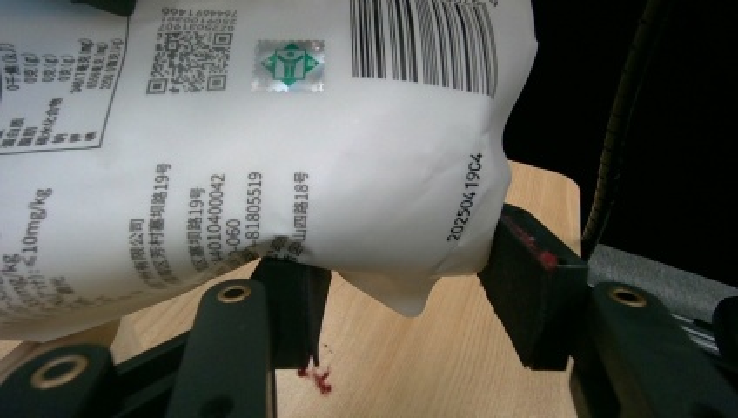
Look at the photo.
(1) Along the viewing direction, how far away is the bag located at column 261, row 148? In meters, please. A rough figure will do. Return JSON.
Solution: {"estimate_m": 0.07}
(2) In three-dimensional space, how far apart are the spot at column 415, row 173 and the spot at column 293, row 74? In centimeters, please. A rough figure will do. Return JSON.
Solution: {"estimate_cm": 3}
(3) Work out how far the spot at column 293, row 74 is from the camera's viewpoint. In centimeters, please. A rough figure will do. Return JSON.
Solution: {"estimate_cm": 7}
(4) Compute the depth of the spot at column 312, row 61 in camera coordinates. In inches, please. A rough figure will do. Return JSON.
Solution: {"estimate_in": 3}
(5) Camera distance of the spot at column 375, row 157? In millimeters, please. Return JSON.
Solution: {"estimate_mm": 71}
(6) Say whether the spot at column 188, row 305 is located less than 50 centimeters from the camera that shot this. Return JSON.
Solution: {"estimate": true}
